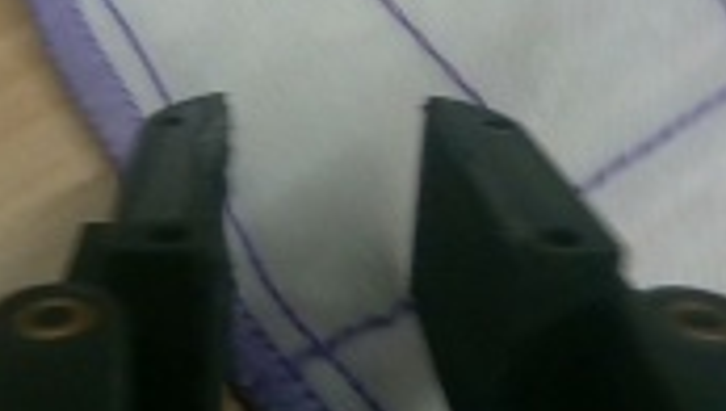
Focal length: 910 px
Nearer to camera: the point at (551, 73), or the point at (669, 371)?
the point at (669, 371)

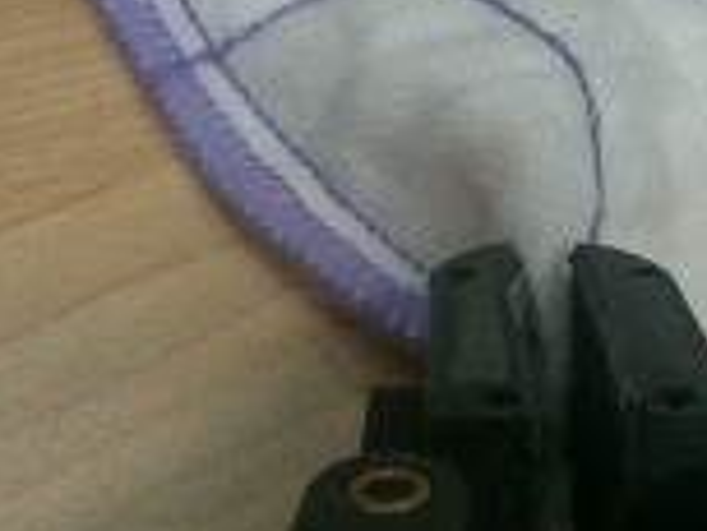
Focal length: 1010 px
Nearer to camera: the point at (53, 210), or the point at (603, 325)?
the point at (603, 325)

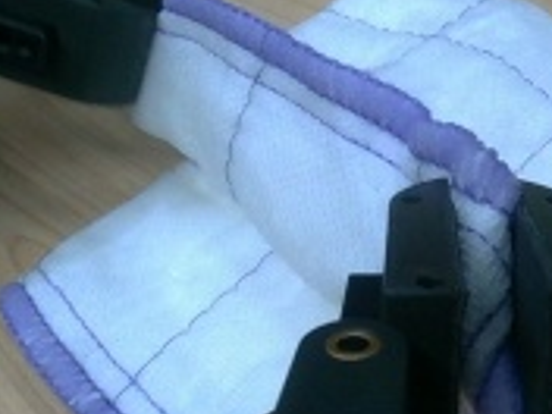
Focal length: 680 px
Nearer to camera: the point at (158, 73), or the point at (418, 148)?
the point at (418, 148)

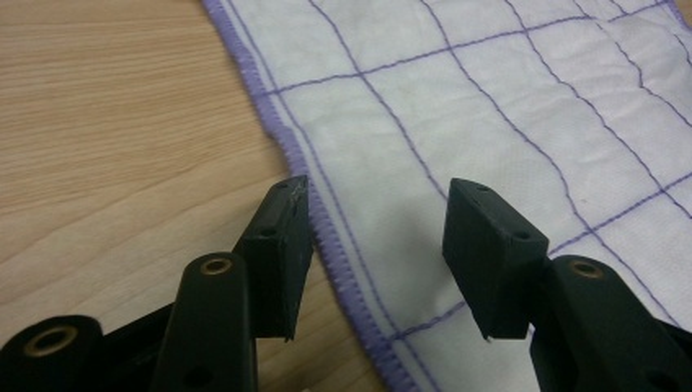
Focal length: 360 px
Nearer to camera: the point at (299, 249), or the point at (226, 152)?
the point at (299, 249)

